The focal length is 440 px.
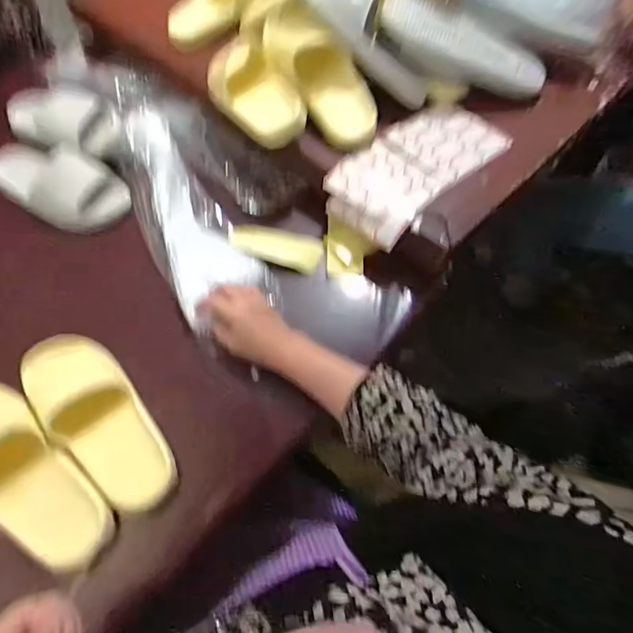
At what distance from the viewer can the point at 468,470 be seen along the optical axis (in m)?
0.332

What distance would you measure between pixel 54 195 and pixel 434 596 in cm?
69.5

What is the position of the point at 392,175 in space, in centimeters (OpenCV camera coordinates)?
(10.8, -20.4, 64.3)

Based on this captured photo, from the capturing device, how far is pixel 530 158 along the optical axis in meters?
0.665

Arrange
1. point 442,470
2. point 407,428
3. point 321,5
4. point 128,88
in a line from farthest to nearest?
point 128,88 > point 321,5 > point 407,428 > point 442,470

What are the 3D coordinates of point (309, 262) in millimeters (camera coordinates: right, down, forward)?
(-11, -79, 644)

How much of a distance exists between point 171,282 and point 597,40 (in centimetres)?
88.8

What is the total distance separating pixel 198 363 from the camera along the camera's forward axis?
56.1cm

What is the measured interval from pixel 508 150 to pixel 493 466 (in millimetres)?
519

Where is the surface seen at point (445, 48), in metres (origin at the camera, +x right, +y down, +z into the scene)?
(0.201, -0.424, 0.703)

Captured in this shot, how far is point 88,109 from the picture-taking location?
0.700 m

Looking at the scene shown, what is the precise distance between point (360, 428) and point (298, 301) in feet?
0.746

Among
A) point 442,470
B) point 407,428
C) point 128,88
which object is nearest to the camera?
point 442,470

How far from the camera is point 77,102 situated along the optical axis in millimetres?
696

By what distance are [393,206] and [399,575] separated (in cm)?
46.7

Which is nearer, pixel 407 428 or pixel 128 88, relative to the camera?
pixel 407 428

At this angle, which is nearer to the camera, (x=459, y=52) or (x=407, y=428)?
(x=407, y=428)

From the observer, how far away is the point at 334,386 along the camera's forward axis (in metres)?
0.523

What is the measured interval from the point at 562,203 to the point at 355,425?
1.124m

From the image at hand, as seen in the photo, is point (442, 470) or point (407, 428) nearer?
point (442, 470)

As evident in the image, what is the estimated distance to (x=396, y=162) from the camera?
0.658m

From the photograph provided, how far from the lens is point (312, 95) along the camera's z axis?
2.136 ft

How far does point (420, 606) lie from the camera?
9.10 inches
